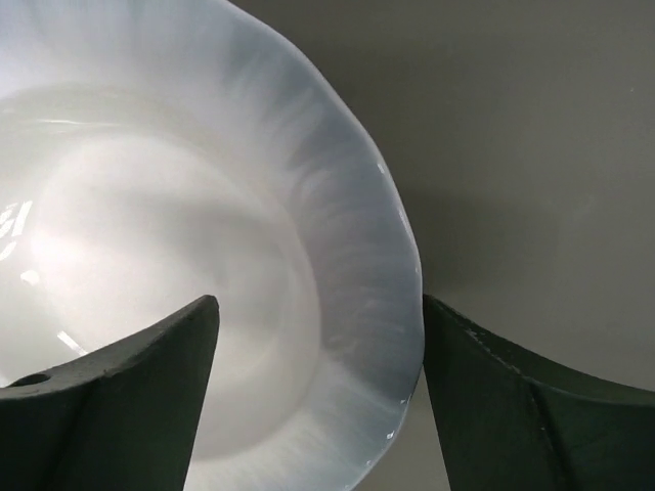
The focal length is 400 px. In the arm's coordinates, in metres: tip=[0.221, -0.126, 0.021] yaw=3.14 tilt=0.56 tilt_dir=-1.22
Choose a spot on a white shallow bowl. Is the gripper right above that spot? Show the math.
White shallow bowl: pixel (182, 161)
Where the gripper would land: (317, 303)
Gap right in the image ≈ -0.046 m
Gap up in the image ≈ 0.051 m
Image right, in the arm's axes = (cos(yaw), sin(yaw)) = (cos(3.14), sin(3.14)) = (-1.000, 0.002)
Image up, in the arm's axes = (-sin(yaw), cos(yaw)) = (-0.002, -1.000)
Move = gap right × image right + gap up × image up = -0.046 × (-1.000, 0.002) + 0.051 × (-0.002, -1.000) = (0.046, -0.051) m
New position = tip + move = (0.221, -0.126) + (0.046, -0.051) = (0.267, -0.177) m
Length of the move = √(0.046² + (-0.051)²) = 0.069 m
Lined up (within 0.02 m)? 0.069 ≥ 0.02, so no
